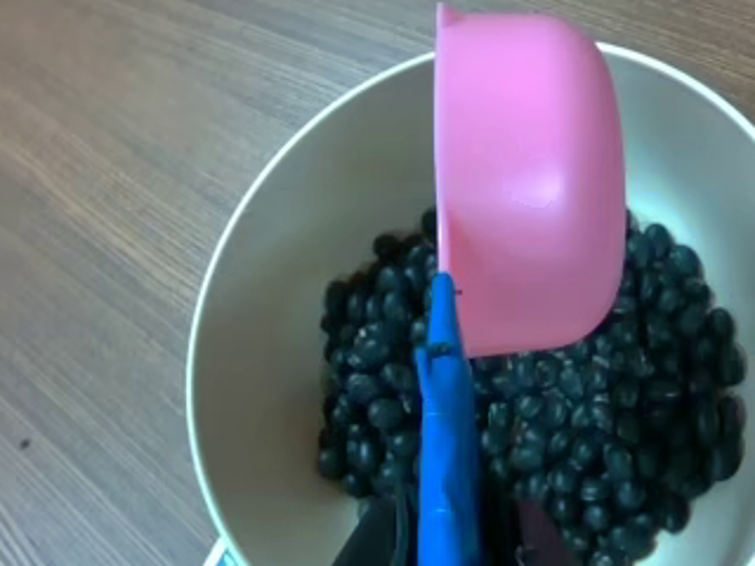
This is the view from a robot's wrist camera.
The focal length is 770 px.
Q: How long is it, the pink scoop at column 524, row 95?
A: 6.6 cm.
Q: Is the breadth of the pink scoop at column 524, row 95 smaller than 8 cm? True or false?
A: True.
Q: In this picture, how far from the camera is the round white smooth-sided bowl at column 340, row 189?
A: 24.7 cm.
